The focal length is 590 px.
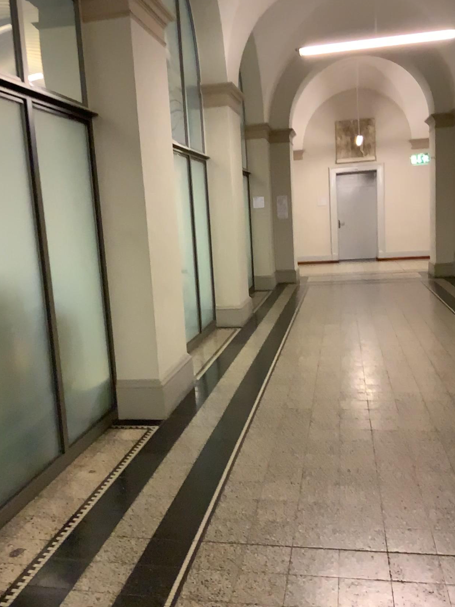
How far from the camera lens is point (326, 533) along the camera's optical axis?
2615 millimetres

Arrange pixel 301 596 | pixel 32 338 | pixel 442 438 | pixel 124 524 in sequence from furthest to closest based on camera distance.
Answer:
1. pixel 442 438
2. pixel 32 338
3. pixel 124 524
4. pixel 301 596

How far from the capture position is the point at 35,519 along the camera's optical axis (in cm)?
287

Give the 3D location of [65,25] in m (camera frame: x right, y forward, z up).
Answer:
(-1.12, 4.09, 1.93)

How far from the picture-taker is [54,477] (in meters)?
3.34

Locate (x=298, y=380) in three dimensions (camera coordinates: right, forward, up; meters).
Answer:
(0.59, 4.91, -0.64)

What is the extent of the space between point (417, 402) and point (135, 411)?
2023mm

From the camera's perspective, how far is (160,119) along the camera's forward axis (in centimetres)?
445

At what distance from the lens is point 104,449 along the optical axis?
375cm

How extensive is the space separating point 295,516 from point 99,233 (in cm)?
241

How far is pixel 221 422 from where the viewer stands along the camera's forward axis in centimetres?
409

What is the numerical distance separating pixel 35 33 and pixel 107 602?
3504mm

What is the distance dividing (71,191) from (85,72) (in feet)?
2.79

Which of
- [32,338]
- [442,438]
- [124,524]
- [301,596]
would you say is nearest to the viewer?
[301,596]

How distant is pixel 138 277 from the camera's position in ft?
13.7

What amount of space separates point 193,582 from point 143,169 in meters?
2.79

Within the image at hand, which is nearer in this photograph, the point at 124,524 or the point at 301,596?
the point at 301,596

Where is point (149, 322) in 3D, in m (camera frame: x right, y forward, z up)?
(-0.56, 4.22, -0.13)

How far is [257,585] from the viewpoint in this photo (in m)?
2.29

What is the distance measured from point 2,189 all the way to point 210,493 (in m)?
1.90

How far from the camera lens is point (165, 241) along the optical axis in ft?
14.8

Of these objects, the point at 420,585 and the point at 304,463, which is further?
the point at 304,463
